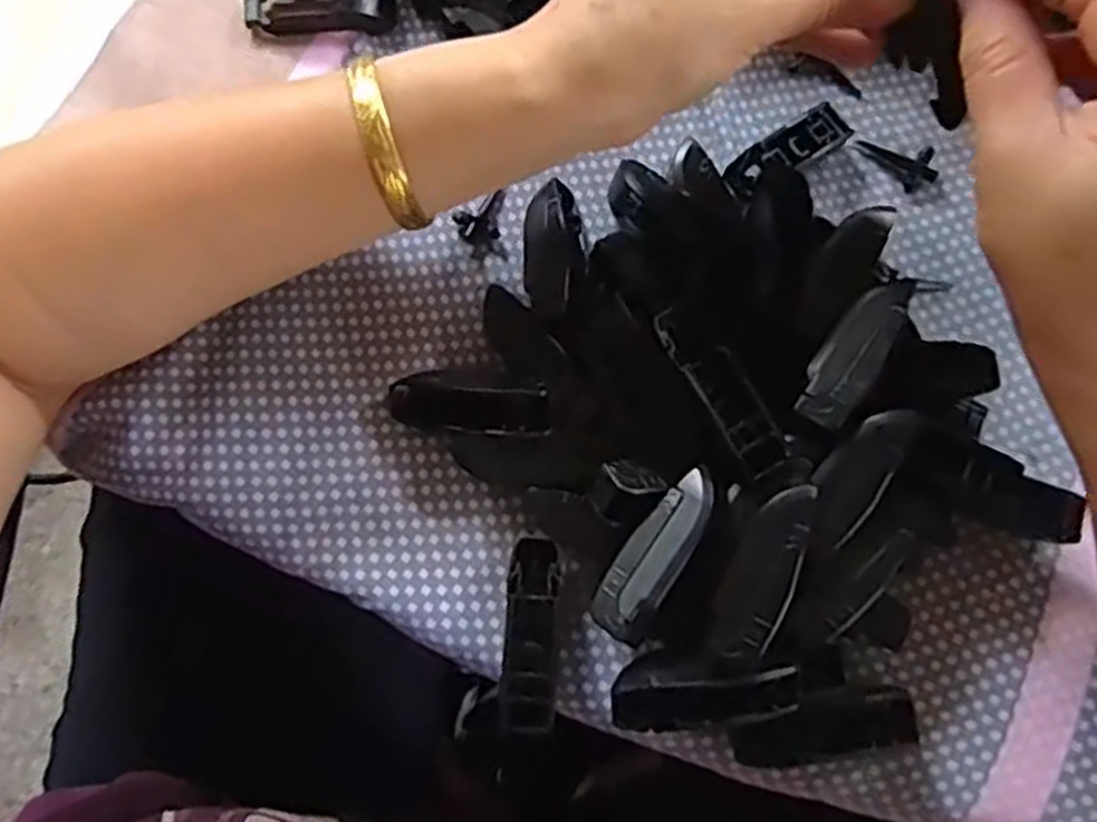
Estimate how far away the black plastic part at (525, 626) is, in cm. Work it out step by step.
Edge pixels: (537, 537), (522, 741)
True size: about 6.4 cm
Size in the image = sqrt((537 - 522)^2 + (741 - 537)^2) = 205 px
Focal length: about 880 px
Distance = focal length * true size / size in the image = 880 * 6.4 / 205 = 27.5 cm
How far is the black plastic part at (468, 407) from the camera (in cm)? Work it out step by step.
Edge pixels: (386, 401), (550, 406)
True size: about 5.4 cm
Size in the image = sqrt((550 - 386)^2 + (406 - 401)^2) = 164 px
Distance = focal length * true size / size in the image = 880 * 5.4 / 164 = 29.0 cm
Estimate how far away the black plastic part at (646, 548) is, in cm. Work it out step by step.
Edge pixels: (702, 470), (606, 633)
True size: about 5.5 cm
Size in the image = sqrt((702 - 606)^2 + (633 - 470)^2) = 189 px
Distance = focal length * true size / size in the image = 880 * 5.5 / 189 = 25.6 cm
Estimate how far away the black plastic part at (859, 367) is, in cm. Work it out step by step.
Edge pixels: (903, 282), (809, 423)
True size: about 5.1 cm
Size in the image = sqrt((903 - 809)^2 + (423 - 282)^2) = 169 px
Distance = focal length * true size / size in the image = 880 * 5.1 / 169 = 26.6 cm
